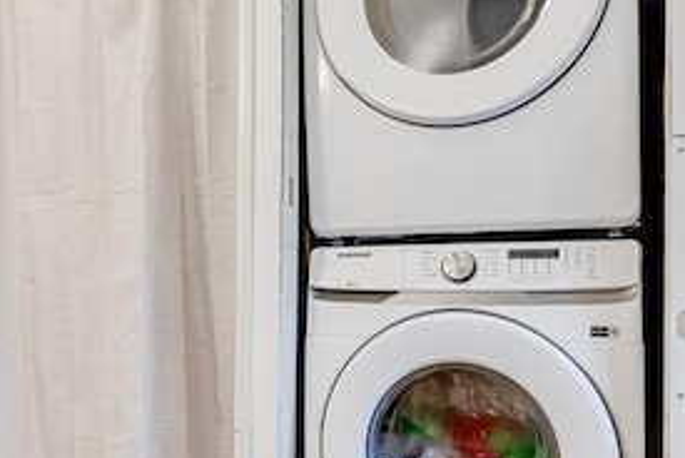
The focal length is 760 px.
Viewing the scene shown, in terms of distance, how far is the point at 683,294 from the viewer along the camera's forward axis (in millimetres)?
1329

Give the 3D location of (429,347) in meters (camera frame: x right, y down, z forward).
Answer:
(0.16, 0.23, 1.50)

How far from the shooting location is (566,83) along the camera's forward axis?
4.97 ft

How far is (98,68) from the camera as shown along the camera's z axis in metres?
1.77

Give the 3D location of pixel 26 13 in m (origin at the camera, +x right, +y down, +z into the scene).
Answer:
(-0.80, -0.54, 1.84)

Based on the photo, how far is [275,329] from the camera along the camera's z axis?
1.58 m

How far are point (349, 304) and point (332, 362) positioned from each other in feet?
0.41

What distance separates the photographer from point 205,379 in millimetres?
1793

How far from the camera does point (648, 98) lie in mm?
1760

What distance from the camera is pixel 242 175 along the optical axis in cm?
160

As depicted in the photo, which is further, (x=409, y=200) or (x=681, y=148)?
(x=409, y=200)

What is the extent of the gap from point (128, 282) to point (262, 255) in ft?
1.09

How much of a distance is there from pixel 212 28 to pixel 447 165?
62 centimetres

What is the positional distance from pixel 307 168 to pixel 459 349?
0.50 metres

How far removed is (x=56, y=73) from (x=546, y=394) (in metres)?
1.32

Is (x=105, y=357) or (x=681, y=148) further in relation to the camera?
(x=105, y=357)

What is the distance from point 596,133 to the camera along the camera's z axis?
4.94 feet

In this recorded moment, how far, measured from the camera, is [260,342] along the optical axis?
1.59 metres

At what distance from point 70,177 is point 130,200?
0.69 feet

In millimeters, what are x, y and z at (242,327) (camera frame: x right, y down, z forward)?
(-215, 207, 1587)
